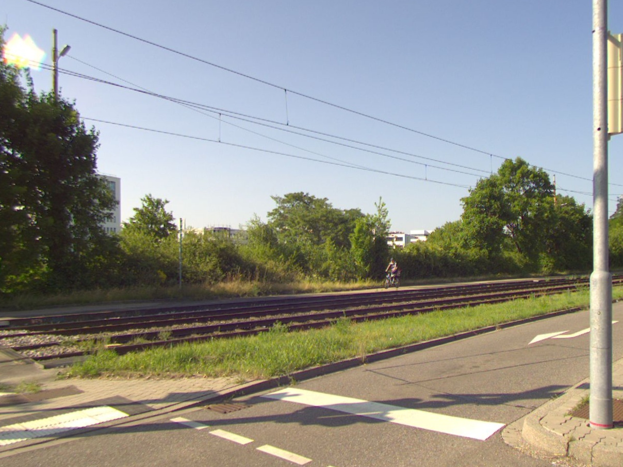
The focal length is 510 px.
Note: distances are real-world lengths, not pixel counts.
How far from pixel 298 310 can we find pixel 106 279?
35.6 feet

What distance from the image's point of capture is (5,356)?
359 inches

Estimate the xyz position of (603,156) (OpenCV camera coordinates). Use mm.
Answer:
(2395, -604, 4198)

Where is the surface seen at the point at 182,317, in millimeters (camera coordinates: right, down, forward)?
(-4144, 2626, 16488)

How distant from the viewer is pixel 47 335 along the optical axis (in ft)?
40.5

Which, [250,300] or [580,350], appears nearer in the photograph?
[580,350]

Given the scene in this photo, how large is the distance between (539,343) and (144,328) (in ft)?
32.4

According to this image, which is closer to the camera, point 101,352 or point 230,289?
point 101,352

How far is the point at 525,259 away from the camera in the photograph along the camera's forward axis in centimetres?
5181

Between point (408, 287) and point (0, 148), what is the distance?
70.4 feet

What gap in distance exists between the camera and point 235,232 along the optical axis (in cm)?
3476

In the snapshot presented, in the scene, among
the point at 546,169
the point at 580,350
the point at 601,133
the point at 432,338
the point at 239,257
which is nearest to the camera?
the point at 601,133

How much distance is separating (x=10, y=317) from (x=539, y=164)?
48.6m

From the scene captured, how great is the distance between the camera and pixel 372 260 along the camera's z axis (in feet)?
115

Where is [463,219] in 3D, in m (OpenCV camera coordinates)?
(13.98, -1.21, 47.03)

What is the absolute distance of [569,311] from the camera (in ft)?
50.0

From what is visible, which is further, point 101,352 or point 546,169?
point 546,169

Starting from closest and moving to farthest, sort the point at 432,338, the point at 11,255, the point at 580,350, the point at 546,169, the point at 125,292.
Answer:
the point at 580,350, the point at 432,338, the point at 11,255, the point at 125,292, the point at 546,169

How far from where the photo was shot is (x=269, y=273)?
29.1 m

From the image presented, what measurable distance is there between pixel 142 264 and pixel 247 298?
520cm

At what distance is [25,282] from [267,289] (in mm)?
11331

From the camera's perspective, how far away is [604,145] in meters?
4.20

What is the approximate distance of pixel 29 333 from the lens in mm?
12660
